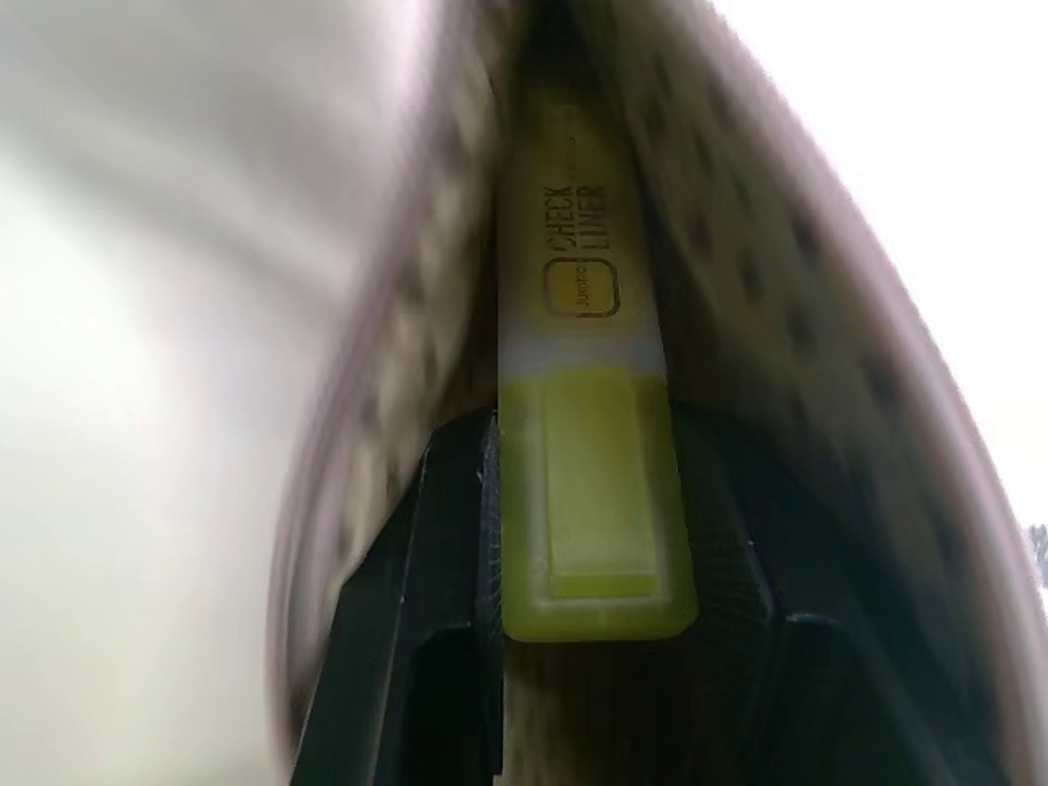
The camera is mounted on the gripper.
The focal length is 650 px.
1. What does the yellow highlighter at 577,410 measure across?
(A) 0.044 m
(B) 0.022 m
(B) 0.022 m
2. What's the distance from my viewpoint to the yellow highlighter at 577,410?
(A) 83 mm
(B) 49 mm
(A) 83 mm
